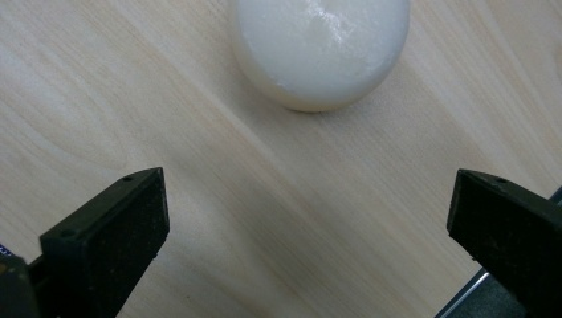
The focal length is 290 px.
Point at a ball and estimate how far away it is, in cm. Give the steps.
Pixel: (321, 51)
Edges: (235, 56), (398, 56)
Span in the image = 398 - 235 = 163 px
True span ≈ 5.7 cm
Distance from the camera = focal length · true span / span in the image = 290 · 5.7 / 163 = 10.1 cm
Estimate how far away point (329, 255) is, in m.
0.14
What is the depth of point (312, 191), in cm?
14.1
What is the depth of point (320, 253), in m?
0.14
